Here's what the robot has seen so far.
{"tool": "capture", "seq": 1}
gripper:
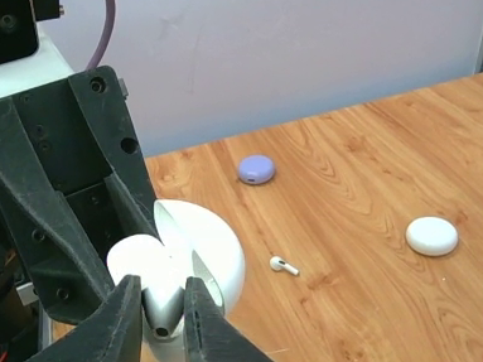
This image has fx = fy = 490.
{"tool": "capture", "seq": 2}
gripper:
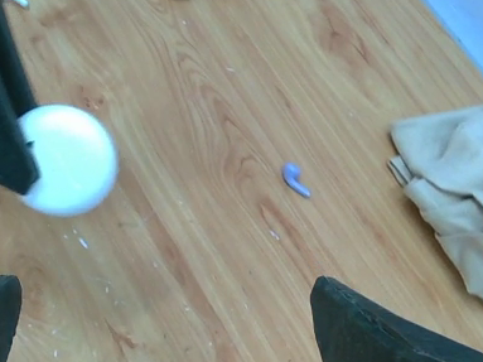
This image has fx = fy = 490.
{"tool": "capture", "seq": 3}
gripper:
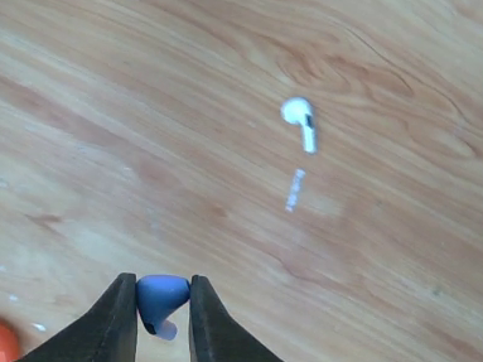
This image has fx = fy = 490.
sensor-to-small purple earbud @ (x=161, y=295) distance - 137 mm
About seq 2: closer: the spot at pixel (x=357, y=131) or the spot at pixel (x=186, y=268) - the spot at pixel (x=186, y=268)
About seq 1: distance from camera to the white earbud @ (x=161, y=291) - 138 mm
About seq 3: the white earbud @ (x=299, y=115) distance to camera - 299 mm
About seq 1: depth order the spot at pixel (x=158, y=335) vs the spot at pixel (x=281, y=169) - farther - the spot at pixel (x=281, y=169)
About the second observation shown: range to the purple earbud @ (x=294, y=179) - 430 mm
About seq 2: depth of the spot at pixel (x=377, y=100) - 520 mm
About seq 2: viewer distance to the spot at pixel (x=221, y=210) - 395 mm
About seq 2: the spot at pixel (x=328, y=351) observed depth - 136 mm
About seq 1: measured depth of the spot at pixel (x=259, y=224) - 594 mm
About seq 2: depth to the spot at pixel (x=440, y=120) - 508 mm
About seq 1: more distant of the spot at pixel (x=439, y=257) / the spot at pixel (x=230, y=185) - the spot at pixel (x=230, y=185)
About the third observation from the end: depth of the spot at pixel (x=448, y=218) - 574 mm
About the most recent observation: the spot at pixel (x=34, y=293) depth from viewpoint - 303 mm
